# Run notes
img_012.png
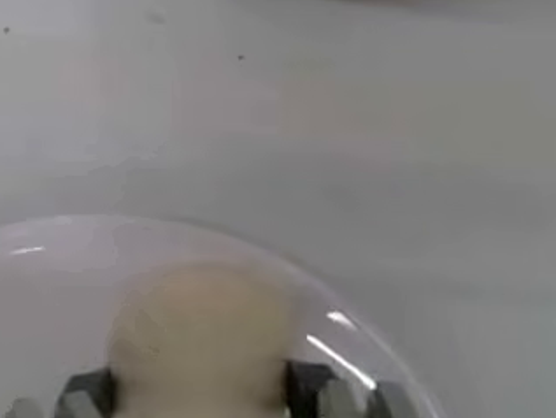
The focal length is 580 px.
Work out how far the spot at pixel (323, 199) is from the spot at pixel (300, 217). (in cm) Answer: 1.4
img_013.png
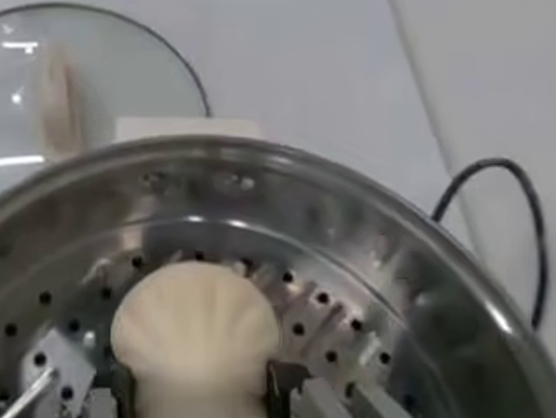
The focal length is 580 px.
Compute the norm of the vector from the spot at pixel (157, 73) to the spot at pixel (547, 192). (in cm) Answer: 34.4
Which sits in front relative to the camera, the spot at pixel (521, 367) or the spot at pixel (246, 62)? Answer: spot at pixel (521, 367)
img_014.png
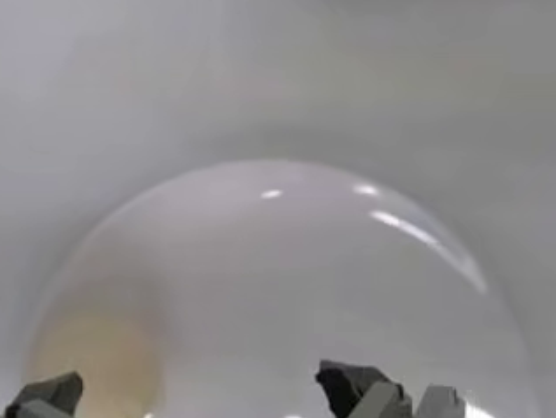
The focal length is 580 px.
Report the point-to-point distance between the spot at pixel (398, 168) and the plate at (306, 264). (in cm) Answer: 9.2
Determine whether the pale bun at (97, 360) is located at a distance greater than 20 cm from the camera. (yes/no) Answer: Yes
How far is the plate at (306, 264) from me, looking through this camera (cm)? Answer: 38.0
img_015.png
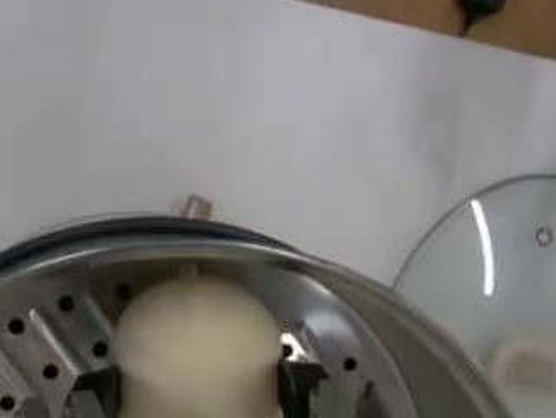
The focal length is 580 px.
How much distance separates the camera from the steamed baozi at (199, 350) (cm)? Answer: 20.8
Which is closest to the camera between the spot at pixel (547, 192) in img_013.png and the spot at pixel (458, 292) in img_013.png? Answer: spot at pixel (458, 292) in img_013.png
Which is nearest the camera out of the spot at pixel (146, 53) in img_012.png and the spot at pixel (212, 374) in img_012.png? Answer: spot at pixel (212, 374) in img_012.png
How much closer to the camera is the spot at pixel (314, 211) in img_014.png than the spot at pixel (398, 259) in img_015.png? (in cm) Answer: 7.8
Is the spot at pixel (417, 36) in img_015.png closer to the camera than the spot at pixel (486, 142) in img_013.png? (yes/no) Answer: Yes
